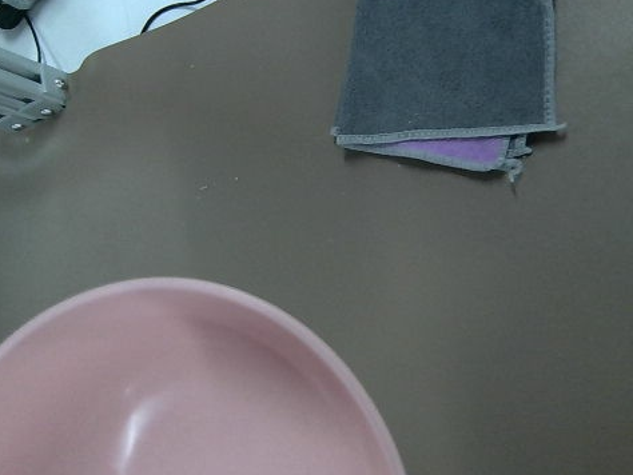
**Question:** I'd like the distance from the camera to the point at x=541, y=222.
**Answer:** Its depth is about 33.4 cm.

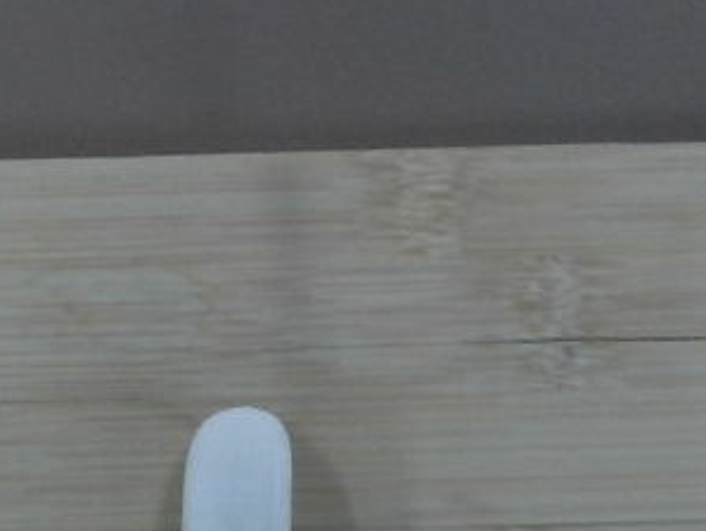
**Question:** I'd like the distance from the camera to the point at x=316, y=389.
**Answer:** Its depth is about 18.6 cm.

